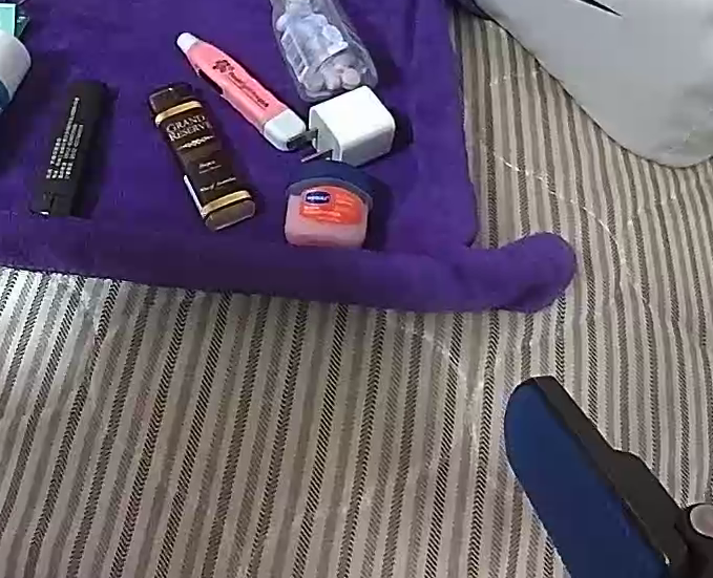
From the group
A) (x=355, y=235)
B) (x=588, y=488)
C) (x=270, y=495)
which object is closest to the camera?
(x=588, y=488)

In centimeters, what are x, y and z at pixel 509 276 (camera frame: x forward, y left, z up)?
(23.9, -5.8, 0.4)

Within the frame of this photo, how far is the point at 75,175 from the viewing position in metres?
0.26

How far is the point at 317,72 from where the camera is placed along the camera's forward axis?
0.28 metres

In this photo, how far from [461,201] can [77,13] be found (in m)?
0.24

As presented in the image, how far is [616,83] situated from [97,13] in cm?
28.3

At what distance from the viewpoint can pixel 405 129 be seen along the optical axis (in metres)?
0.30

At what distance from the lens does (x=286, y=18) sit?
297 millimetres

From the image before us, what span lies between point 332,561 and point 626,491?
0.524ft

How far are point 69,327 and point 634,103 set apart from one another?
28.3cm

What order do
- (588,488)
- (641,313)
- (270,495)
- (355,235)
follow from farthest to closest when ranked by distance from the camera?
(641,313), (355,235), (270,495), (588,488)

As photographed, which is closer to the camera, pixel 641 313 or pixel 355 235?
pixel 355 235

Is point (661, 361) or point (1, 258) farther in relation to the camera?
point (661, 361)

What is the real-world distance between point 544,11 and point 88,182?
23.8cm

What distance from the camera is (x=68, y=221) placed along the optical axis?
22.4 centimetres

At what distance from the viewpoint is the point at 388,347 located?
0.853ft

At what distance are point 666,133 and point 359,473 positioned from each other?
0.724 feet

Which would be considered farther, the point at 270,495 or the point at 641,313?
the point at 641,313

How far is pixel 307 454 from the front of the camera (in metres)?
0.24

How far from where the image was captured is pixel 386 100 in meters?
0.31

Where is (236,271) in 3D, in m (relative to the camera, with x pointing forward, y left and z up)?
(0.235, 0.044, 0.006)

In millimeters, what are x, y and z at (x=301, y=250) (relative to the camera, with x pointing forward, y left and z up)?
(232, 20, 14)

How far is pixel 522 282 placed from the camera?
0.24 m
